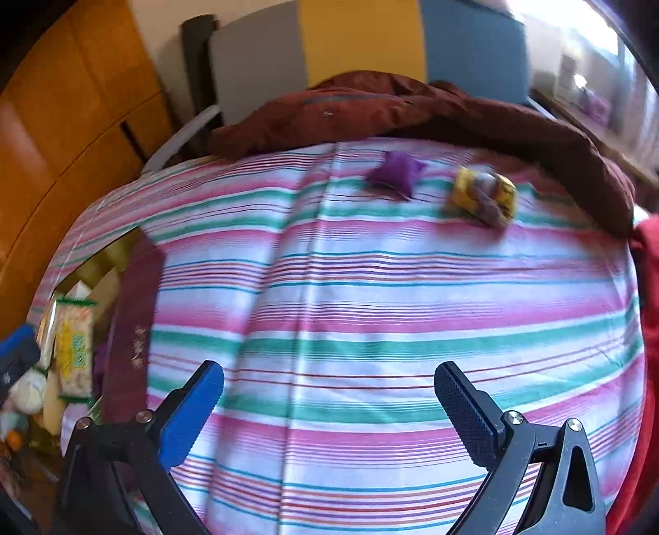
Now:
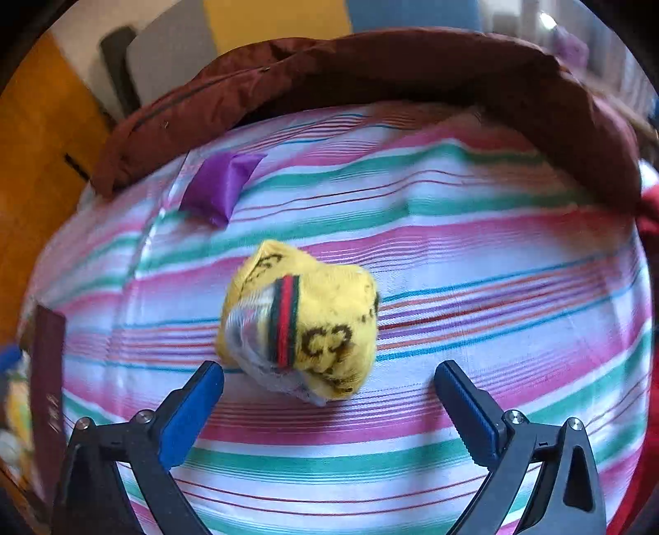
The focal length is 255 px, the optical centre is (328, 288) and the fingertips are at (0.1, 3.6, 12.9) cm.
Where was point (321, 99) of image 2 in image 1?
[435, 135]
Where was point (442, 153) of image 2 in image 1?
[525, 191]
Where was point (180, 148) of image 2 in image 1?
[331, 137]
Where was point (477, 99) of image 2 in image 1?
[536, 158]
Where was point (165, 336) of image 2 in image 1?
[372, 261]
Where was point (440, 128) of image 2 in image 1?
[521, 175]
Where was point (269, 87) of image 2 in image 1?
[414, 116]
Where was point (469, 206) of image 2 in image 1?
[539, 220]
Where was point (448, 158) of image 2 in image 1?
[528, 194]
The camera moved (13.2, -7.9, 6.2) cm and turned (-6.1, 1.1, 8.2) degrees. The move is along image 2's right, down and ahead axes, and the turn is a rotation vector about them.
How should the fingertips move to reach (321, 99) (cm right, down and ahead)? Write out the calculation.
Same point in image 1: (435, 135)
Lens distortion: too large to triangulate
Estimated depth ~ 20.3 cm
Right of the camera ~ -0.7 cm
Down from the camera ~ -19.0 cm
From the fingertips = (right, down, depth) - fingertips = (-0.7, -19.0, 20.3) - (0.1, 3.6, 12.9) = (-0.8, -22.6, 7.4) cm
Between the fingers? no
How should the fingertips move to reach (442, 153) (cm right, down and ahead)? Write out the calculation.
Same point in image 1: (525, 191)
Lens distortion: too large to triangulate
Estimated depth ~ 14.4 cm
Right of the camera ~ 7.8 cm
Down from the camera ~ -9.3 cm
From the fingertips = (right, down, depth) - fingertips = (7.8, -9.3, 14.4) - (0.1, 3.6, 12.9) = (7.7, -12.9, 1.5) cm
Between the fingers? no
